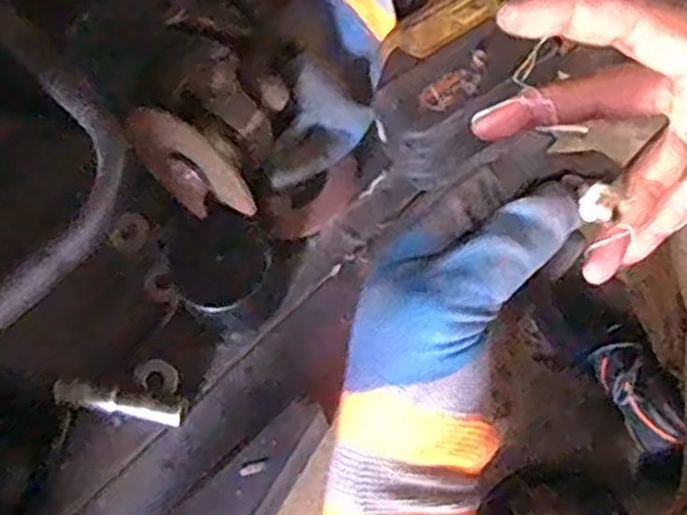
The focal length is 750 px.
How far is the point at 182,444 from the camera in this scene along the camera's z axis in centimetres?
46.8

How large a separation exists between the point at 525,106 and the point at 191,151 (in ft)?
0.672

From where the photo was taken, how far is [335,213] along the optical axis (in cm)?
51.0

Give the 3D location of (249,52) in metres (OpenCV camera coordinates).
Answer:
(-0.069, -0.152, 0.568)

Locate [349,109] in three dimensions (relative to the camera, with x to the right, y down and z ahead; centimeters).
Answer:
(0.4, -9.8, 50.0)

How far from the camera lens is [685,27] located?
11.11 inches

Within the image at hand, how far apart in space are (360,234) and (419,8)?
0.150 meters

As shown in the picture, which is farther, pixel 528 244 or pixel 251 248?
pixel 251 248

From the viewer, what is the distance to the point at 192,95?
1.520 ft

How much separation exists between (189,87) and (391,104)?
0.123 meters

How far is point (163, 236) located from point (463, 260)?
0.921 ft

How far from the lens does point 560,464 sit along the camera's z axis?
76.6cm

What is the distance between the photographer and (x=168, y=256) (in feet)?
1.662

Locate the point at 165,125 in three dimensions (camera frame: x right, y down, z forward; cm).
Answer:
(-10.3, -7.7, 44.4)

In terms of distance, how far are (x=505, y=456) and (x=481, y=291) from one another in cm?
53.5

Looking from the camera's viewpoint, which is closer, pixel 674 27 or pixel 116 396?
pixel 674 27

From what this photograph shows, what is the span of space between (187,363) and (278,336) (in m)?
0.060

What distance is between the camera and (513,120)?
33.9 centimetres

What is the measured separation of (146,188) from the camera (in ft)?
1.663

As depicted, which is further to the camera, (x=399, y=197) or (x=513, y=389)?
(x=513, y=389)

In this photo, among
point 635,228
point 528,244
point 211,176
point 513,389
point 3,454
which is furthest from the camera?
point 513,389

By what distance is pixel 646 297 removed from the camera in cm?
66.5

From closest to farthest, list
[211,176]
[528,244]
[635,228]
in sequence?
1. [528,244]
2. [635,228]
3. [211,176]
